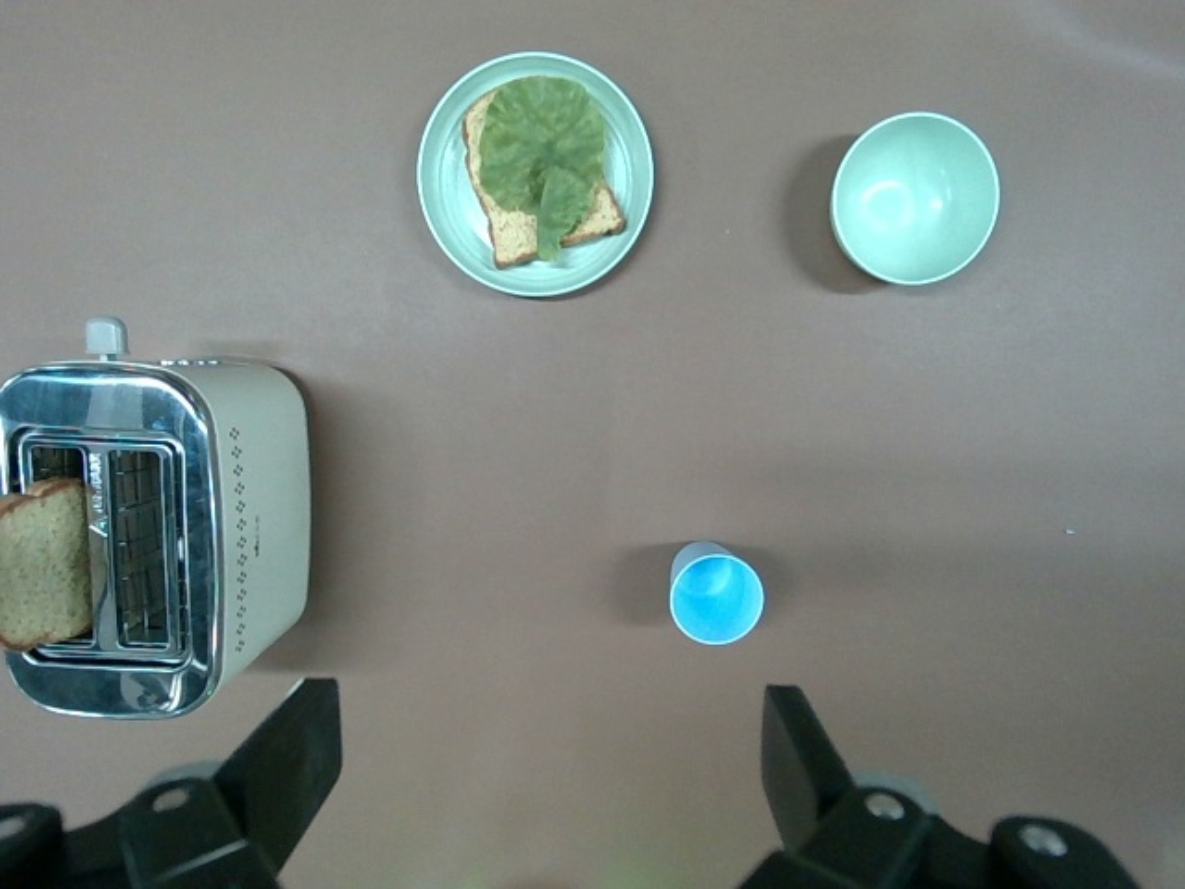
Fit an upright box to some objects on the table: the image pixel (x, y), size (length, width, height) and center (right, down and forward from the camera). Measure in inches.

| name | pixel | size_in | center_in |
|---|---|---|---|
| blue cup | [717, 597] | [3.1, 2.9, 2.9] | [4.1, 4.8, 24.9] |

